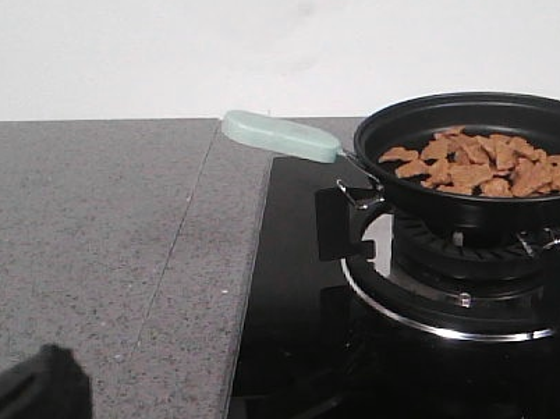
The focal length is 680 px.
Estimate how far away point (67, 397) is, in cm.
8.8
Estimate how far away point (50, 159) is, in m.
0.602
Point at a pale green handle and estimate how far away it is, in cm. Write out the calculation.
Position in the image: (268, 132)
Edges: (222, 122), (341, 150)
Apparent size = √((341 − 222)² + (150 − 122)²) = 122 px
Actual size ≈ 6.5 cm
Distance from the camera = focal length × actual size ÷ apparent size = 680 × 6.5 ÷ 122 = 36.2 cm
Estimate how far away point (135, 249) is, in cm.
47.8
